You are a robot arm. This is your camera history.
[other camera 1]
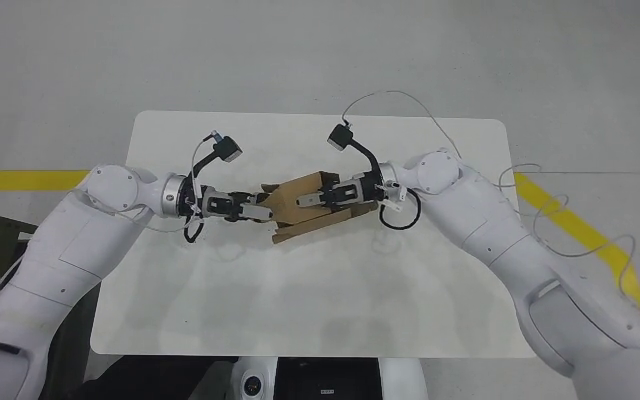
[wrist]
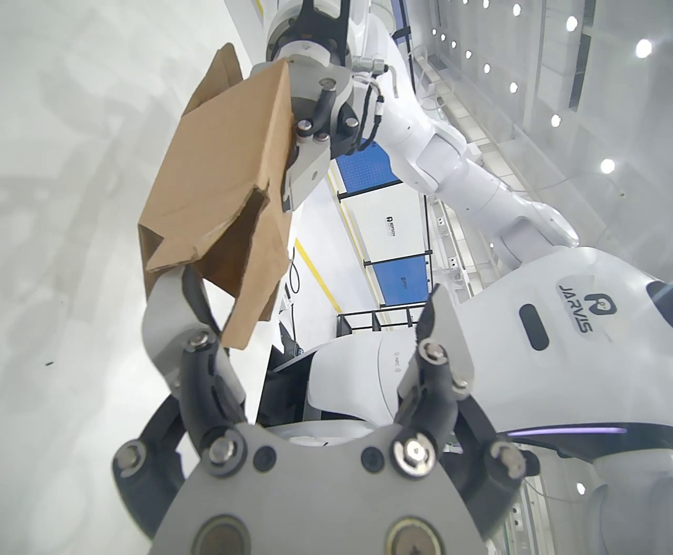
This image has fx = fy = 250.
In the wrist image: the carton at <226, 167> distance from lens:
10.5 cm
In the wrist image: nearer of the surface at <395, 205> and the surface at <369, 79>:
the surface at <369, 79>
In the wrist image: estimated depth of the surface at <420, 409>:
7.2 cm
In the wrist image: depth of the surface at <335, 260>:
295.4 cm
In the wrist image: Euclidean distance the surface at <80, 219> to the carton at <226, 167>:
17.7 cm
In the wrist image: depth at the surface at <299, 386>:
71.9 cm
